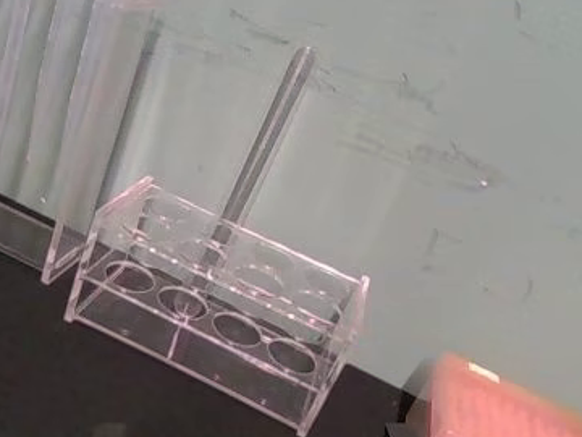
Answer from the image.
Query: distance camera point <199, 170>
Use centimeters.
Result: 41.8 centimeters.
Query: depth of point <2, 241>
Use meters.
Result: Maybe 0.392 meters.
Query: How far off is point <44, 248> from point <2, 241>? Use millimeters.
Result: My estimate is 27 millimeters.
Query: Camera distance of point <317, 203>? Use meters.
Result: Looks like 0.409 meters.
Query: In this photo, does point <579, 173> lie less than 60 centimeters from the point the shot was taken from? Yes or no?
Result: Yes
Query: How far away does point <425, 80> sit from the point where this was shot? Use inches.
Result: 14.6 inches or so.
